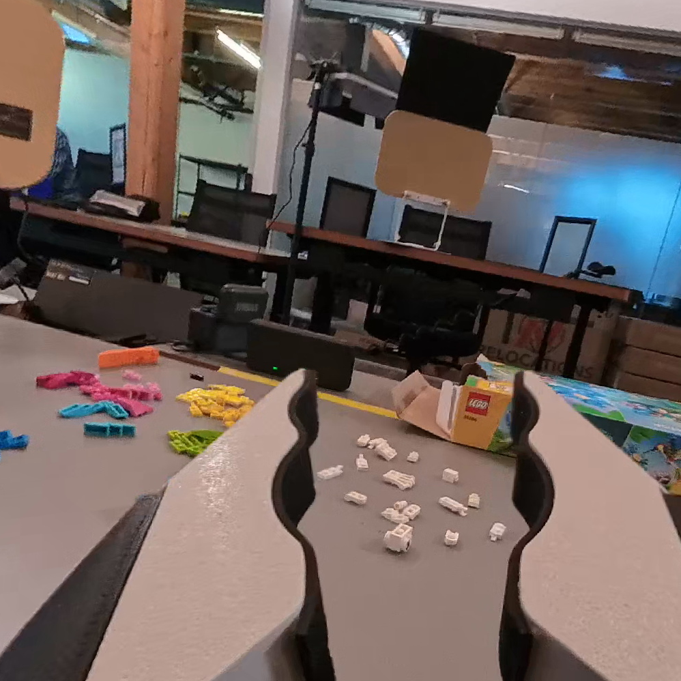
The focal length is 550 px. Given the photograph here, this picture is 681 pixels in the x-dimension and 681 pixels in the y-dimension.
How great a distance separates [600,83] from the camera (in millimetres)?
3640

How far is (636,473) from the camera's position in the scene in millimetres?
88

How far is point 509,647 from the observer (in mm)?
68

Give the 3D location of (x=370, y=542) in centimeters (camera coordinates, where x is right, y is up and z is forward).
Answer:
(2.1, -12.3, 31.3)

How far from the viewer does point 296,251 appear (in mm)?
1939

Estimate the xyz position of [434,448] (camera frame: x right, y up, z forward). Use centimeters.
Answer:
(9.3, -10.5, 49.7)

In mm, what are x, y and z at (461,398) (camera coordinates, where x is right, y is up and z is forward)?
(121, -60, 512)

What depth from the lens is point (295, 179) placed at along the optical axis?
4381 millimetres

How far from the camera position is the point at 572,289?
5.357 ft

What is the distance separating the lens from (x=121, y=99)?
4.807m

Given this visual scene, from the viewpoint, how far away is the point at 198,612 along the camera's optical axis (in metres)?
0.071

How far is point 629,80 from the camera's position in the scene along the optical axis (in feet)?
11.715
